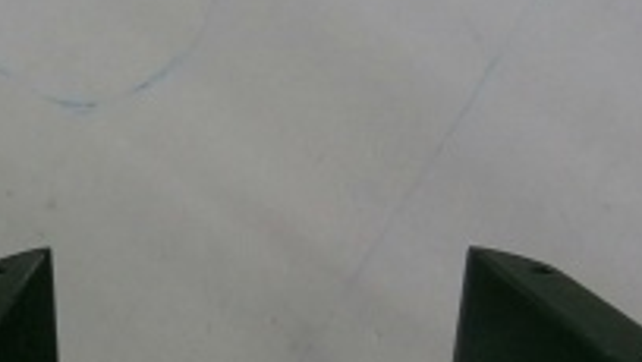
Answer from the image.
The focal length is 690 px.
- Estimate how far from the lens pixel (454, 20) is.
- The depth is 19.6 cm.
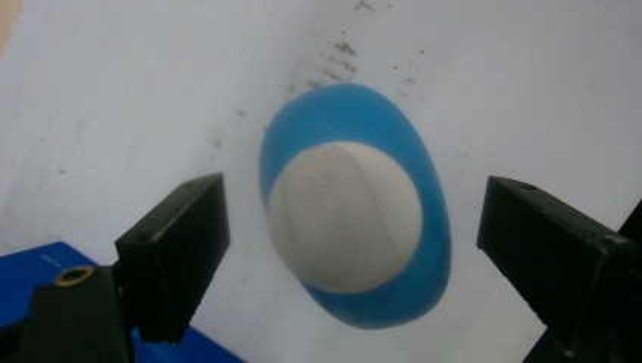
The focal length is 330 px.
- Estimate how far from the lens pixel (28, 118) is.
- The depth is 28.8 cm.
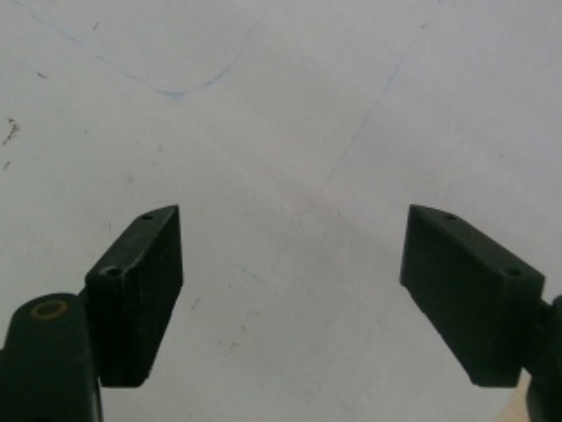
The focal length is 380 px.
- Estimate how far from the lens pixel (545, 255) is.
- The depth is 17.8 cm.
